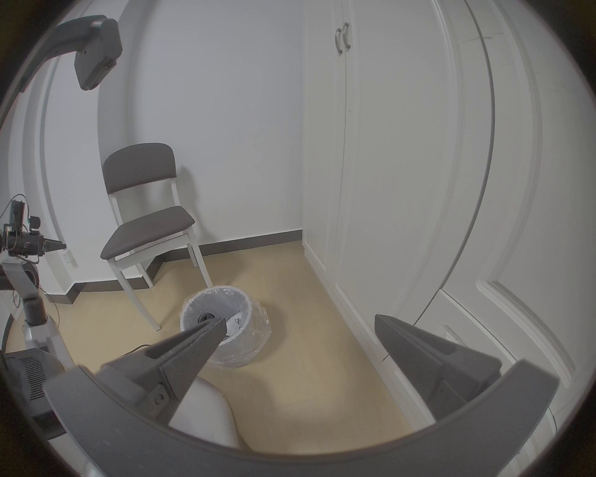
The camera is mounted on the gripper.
Please report the distance between the lens and the spot at pixel (219, 242). Answer in a sentence.
=> It's about 1093mm away.
What is the Euclidean distance between the spot at pixel (219, 242) and the spot at pixel (254, 378)? Answer in a sentence.
=> My estimate is 896mm.
How much more remote from the camera is the spot at pixel (223, 206) than the spot at pixel (378, 130)? Answer in a sentence.
=> I'd say 680mm.
In this image, is the spot at pixel (317, 310) over 300mm away from the camera?
=> yes
How much more distant from the viewpoint is the spot at pixel (160, 151) than the spot at pixel (254, 378)? Tell me briefly.
=> By about 144mm.
From this vantage point, how far off is the spot at pixel (188, 269)? Tell me briefly.
=> 956mm or so.
